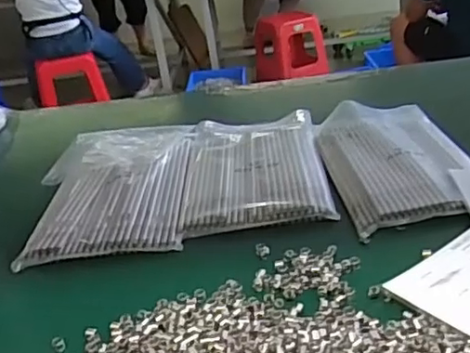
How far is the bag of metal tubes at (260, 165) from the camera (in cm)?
81.6
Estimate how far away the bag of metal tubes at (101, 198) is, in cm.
79.6
